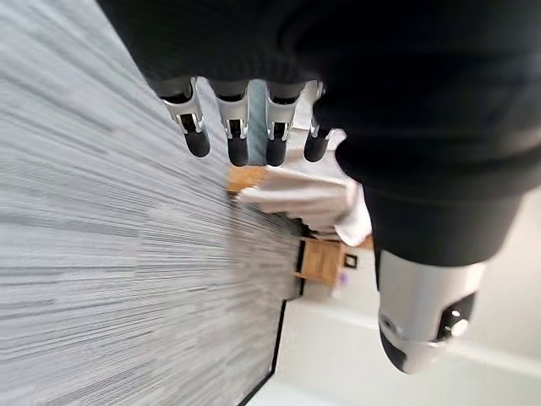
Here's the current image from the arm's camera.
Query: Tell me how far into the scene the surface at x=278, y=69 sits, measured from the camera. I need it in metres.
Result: around 0.074 meters
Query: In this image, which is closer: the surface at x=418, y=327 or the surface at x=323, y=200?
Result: the surface at x=418, y=327
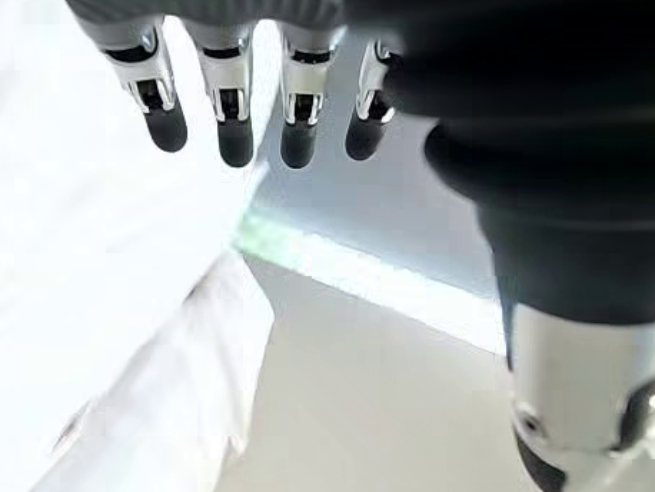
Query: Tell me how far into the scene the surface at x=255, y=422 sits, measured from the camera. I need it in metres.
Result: around 0.847 meters
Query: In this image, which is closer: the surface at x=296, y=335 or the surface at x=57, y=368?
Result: the surface at x=57, y=368
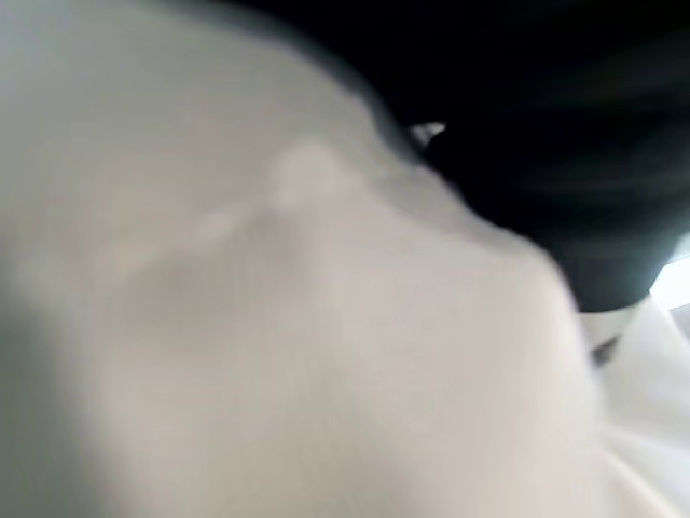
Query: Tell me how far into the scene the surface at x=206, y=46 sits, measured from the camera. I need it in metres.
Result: around 0.080 meters
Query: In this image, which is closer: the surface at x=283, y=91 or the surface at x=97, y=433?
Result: the surface at x=97, y=433
